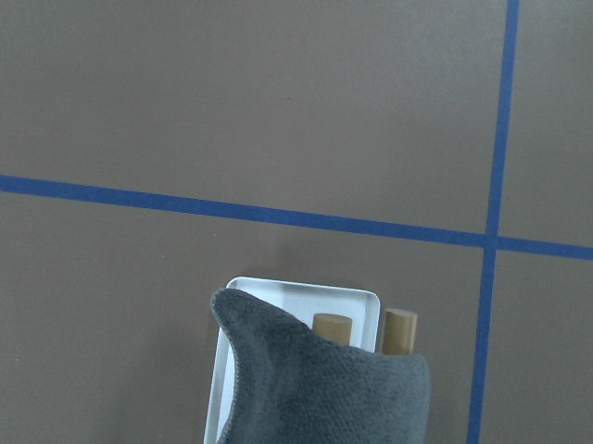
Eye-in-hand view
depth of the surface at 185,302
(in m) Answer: Around 0.283 metres.
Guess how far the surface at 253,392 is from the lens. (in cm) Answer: Estimated at 18.2 centimetres.
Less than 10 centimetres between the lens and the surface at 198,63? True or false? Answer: False
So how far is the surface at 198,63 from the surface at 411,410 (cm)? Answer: ~24.3 centimetres
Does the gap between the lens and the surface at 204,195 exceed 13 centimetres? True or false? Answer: True
